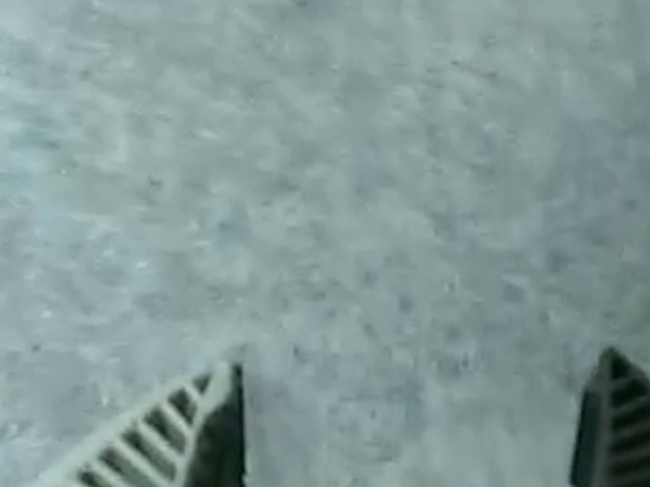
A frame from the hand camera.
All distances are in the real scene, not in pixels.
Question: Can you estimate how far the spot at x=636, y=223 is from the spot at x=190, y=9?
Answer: Approx. 6.1 inches.

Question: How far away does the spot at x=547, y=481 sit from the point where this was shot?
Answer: Approx. 11.0 inches.

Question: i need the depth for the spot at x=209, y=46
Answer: Approx. 12.1 inches.

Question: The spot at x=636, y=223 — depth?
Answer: Approx. 11.6 inches.

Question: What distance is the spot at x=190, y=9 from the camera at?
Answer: Approx. 12.2 inches.

